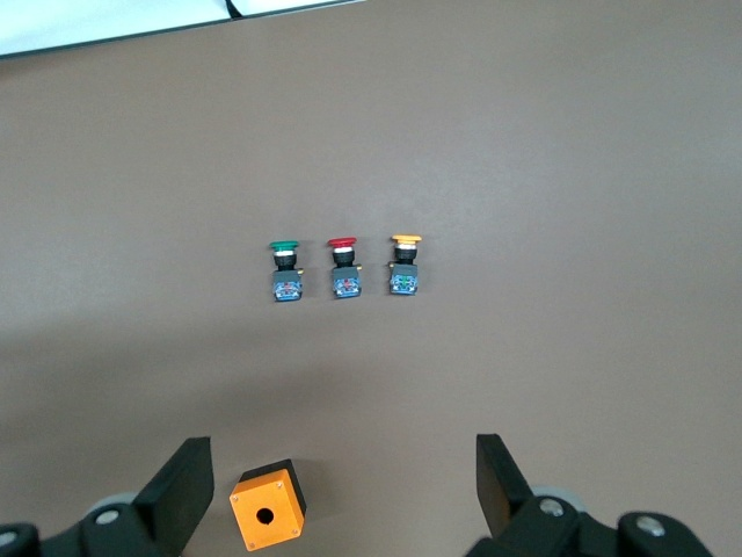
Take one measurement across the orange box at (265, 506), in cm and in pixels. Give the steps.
Physical size ≈ 8.8 cm
Endpoints: (236, 516), (302, 494)
Size in pixels = √((302 - 236)² + (516 - 494)²) = 70 px
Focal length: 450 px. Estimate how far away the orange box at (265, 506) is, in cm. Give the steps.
Distance from the camera = focal length · physical size / size in pixels = 450 · 8.8 / 70 = 56.6 cm
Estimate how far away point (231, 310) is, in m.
0.614
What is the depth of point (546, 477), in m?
0.632
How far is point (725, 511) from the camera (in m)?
0.636
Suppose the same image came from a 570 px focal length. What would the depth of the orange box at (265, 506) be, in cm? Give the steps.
Distance from the camera = focal length · physical size / size in pixels = 570 · 8.8 / 70 = 71.7 cm
